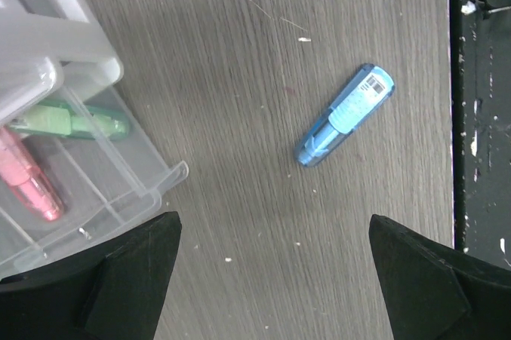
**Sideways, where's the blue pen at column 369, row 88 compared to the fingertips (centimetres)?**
6.4 centimetres right

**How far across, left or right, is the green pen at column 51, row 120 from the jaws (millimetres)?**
155 millimetres left

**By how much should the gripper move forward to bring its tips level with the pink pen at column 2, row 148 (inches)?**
3.3 inches

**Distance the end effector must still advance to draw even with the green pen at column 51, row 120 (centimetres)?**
9.4 centimetres

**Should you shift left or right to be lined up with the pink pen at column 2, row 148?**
left

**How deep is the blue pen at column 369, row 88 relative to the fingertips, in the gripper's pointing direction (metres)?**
0.103 metres

